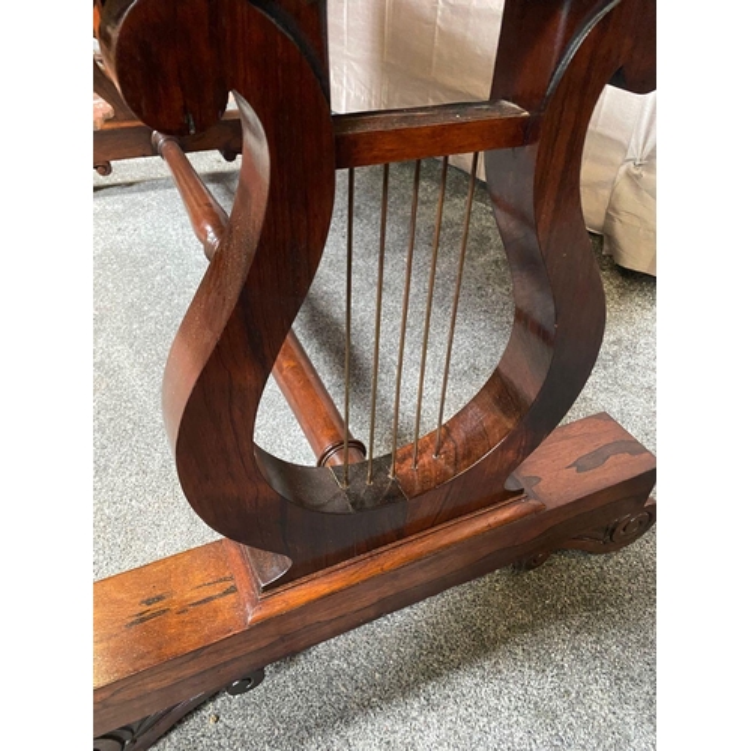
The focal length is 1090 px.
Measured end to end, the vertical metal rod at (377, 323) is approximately 26 cm.
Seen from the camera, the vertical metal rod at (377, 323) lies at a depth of 95 cm.
